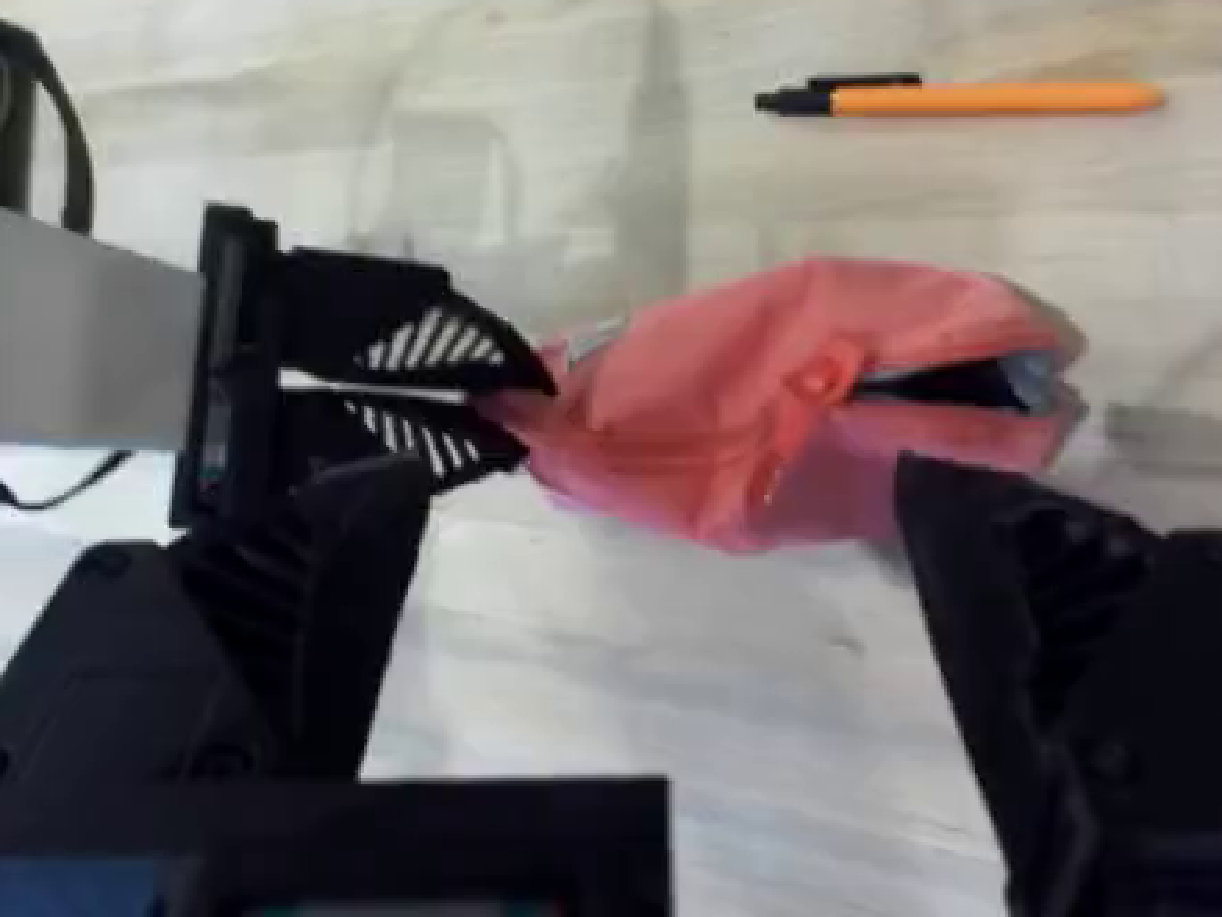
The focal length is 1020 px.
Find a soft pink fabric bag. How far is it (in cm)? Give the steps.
Pixel: (717, 432)
Edges: (511, 432), (1056, 376)
Apparent span = √((1056 − 511)² + (432 − 376)²) = 548 px
Actual span ≈ 18.6 cm
Distance from the camera = focal length × actual span ÷ apparent span = 1020 × 18.6 ÷ 548 = 34.6 cm
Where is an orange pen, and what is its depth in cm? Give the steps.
Pixel: (892, 95)
Edges: (759, 95), (1162, 95)
Apparent span = 1162 − 759 = 403 px
Actual span ≈ 14.4 cm
Distance from the camera = focal length × actual span ÷ apparent span = 1020 × 14.4 ÷ 403 = 36.4 cm
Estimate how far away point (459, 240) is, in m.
0.487
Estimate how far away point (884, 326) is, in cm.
32.2
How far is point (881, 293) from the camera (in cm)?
33.5
